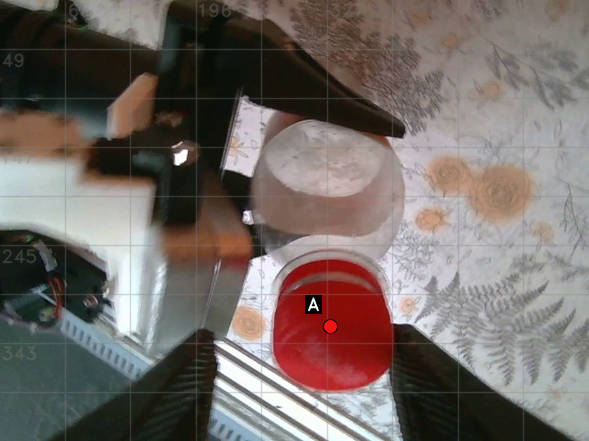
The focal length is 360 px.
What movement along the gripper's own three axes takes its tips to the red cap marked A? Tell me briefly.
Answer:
Approximately 0.6 centimeters right, 1.2 centimeters up and 0.7 centimeters back.
